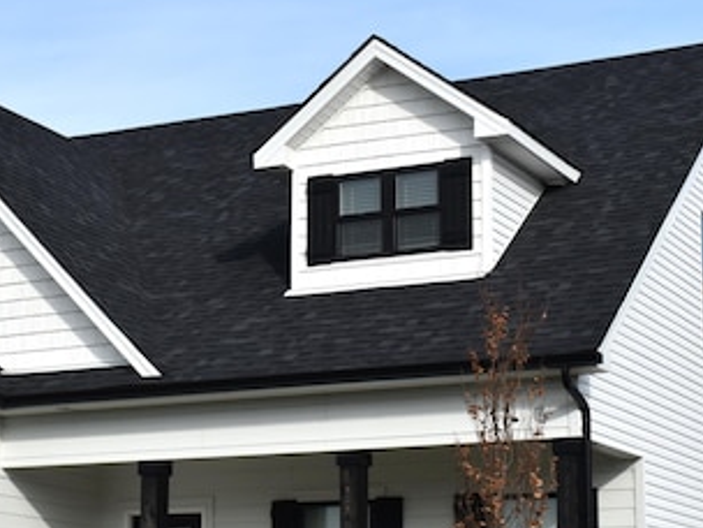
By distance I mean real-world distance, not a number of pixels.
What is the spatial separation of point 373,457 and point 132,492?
3.37m

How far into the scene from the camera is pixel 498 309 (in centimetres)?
1983

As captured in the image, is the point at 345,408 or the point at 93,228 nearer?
the point at 345,408

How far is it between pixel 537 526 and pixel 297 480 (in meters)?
5.99

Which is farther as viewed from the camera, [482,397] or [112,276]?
[112,276]

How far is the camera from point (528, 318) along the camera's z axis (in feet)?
64.2

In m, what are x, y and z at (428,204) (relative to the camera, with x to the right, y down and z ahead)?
(0.88, -0.67, 21.49)

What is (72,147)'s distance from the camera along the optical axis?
27.3 m

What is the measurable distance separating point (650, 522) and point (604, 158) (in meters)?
4.83

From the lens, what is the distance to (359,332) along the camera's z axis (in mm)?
20217

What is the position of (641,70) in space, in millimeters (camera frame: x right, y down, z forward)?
(3849, -2560, 25403)

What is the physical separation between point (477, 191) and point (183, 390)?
4.01m

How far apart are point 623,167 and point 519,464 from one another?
629 centimetres

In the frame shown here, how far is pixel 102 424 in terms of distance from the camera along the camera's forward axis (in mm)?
20951

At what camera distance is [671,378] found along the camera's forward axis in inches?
849

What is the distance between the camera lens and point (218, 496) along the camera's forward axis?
2245 cm

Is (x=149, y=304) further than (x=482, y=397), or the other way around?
(x=149, y=304)

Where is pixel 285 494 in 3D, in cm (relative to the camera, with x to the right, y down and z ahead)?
(-77, 271, 2205)

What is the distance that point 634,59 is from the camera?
1015 inches

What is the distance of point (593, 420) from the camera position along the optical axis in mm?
18863

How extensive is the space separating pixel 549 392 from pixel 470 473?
2572 mm
